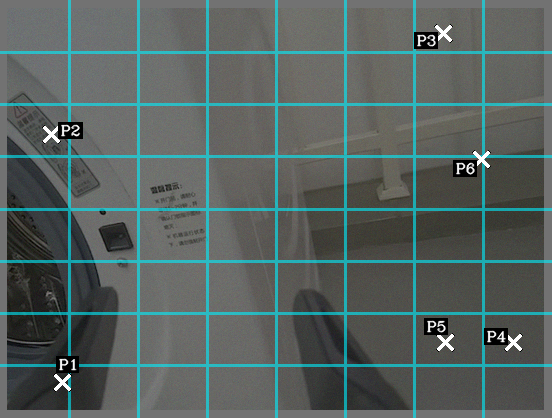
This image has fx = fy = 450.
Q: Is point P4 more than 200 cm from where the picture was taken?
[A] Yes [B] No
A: B
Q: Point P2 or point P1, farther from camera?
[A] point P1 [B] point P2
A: B
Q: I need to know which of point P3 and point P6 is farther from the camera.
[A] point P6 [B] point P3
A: A
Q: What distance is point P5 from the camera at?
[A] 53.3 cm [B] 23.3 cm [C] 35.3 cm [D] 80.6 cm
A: D
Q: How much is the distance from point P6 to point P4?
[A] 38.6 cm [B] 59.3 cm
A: B
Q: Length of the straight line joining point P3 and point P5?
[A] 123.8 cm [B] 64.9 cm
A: B
